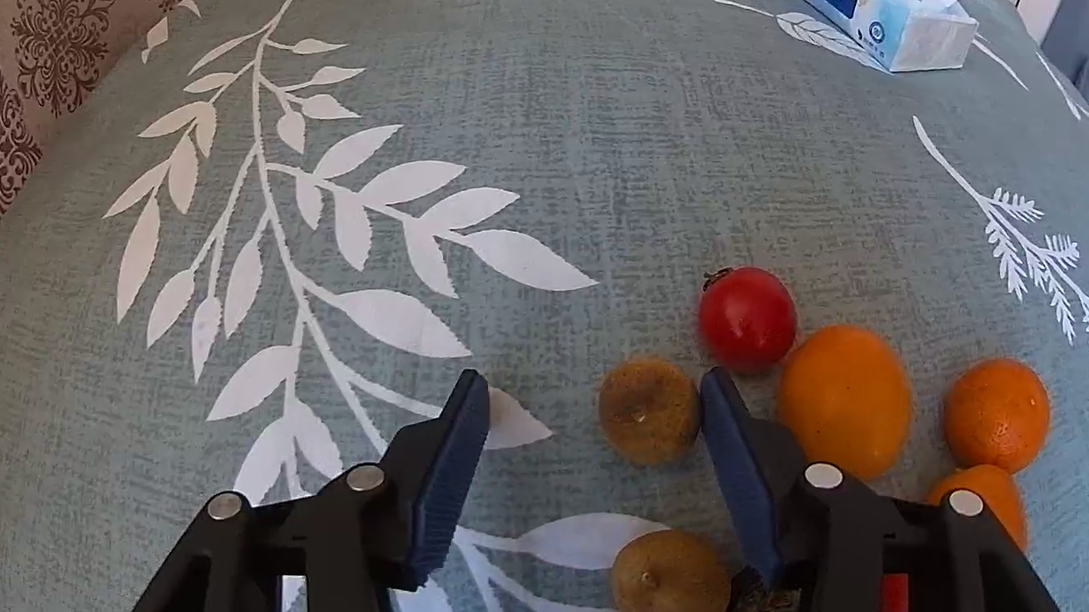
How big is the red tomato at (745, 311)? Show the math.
Physical size ≈ 2.8 cm
Edge pixels: (740, 268), (753, 371)
Apparent size = √((753 − 740)² + (371 − 268)²) = 104 px
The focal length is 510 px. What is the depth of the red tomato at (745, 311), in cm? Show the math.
Distance from the camera = focal length × physical size / apparent size = 510 × 2.8 / 104 = 13.7 cm
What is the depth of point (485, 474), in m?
0.117
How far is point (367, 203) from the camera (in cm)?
16.2
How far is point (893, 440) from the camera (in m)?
0.104
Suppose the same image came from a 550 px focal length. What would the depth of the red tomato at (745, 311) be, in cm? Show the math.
Distance from the camera = focal length × physical size / apparent size = 550 × 2.8 / 104 = 14.8 cm
